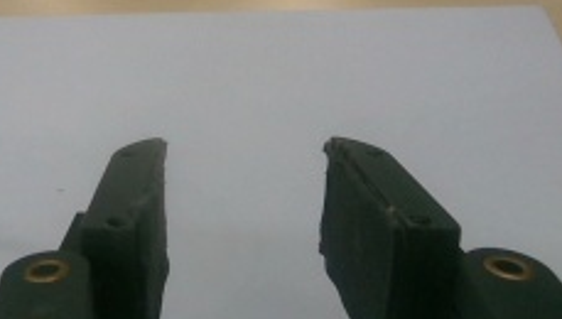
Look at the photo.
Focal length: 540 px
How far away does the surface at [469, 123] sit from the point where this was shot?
~28.2 centimeters

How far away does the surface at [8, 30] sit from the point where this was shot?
~37.2 centimeters

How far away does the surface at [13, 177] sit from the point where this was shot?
~26.2 centimeters

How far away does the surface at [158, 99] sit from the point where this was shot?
~30.5 centimeters

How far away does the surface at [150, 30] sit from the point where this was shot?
~36.1 centimeters

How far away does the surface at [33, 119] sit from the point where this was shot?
~29.7 centimeters

